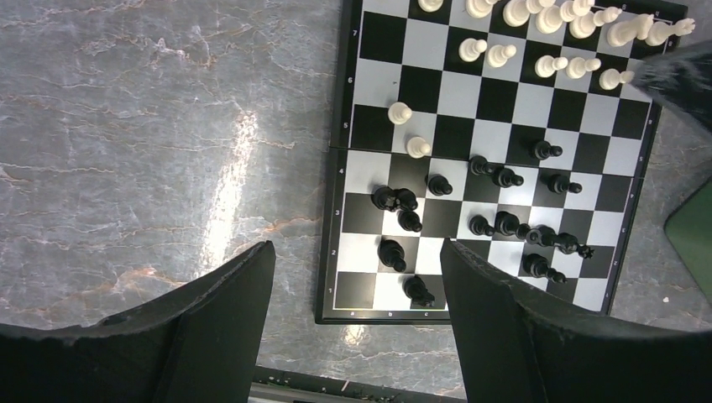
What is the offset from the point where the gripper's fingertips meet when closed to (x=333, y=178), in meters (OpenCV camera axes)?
(-0.019, -0.036, 0.121)

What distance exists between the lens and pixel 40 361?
4.3cm

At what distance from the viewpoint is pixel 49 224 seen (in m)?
0.26

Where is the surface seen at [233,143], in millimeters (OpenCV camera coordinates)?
(-95, -44, 268)

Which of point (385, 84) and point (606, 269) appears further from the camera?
point (606, 269)

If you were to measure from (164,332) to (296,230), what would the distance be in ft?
0.74

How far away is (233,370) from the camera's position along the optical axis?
10.0 centimetres

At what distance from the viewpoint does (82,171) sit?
0.832 ft

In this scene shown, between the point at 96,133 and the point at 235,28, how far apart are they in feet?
0.40

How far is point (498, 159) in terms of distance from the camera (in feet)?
0.95

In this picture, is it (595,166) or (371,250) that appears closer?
(371,250)

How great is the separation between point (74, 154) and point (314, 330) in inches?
8.78

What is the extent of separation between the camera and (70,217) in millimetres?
258

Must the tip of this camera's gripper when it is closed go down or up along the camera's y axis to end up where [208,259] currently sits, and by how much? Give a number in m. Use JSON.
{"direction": "down", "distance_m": 0.026}

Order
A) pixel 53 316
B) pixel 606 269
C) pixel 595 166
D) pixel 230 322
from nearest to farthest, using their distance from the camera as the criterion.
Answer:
pixel 230 322
pixel 53 316
pixel 595 166
pixel 606 269

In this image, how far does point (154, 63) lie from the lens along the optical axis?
0.25 meters

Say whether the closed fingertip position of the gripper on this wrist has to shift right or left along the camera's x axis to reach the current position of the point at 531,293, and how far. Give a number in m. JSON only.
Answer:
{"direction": "right", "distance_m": 0.044}

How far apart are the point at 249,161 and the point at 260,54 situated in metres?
0.08

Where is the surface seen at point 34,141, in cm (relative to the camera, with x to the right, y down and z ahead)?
(-22.3, -4.1, 24.5)

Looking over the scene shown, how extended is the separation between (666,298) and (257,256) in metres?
0.44

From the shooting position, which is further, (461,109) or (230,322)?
(461,109)

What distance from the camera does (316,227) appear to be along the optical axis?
29.2cm

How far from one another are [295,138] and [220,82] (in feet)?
0.21

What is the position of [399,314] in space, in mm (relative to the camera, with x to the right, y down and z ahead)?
(31, 94, 303)

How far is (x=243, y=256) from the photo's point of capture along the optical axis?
0.12 metres

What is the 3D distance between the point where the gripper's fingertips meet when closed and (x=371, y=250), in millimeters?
139

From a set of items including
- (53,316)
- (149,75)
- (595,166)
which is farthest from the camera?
(595,166)
